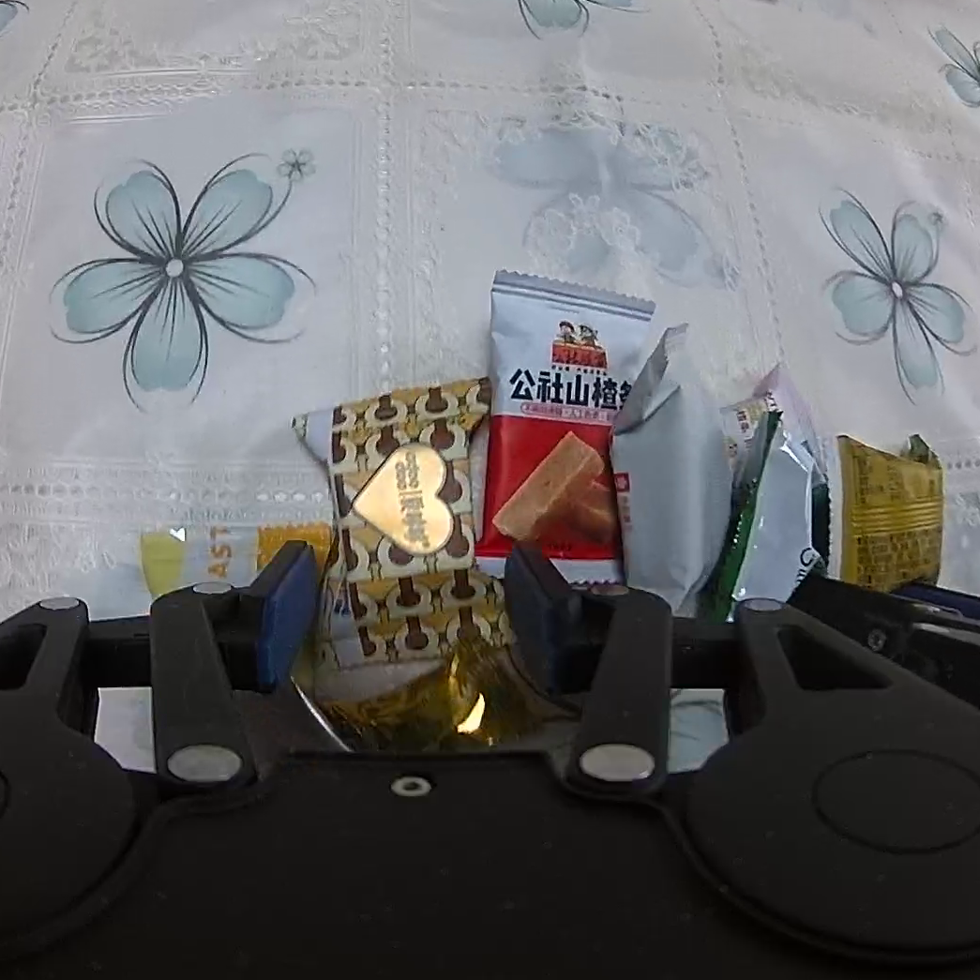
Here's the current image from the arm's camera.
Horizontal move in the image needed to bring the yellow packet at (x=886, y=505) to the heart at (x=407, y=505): left.
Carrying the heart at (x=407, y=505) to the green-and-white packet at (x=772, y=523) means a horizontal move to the right in the frame.
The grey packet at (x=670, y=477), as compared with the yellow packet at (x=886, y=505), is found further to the left in the image.
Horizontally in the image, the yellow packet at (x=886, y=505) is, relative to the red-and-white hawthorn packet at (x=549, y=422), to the right.
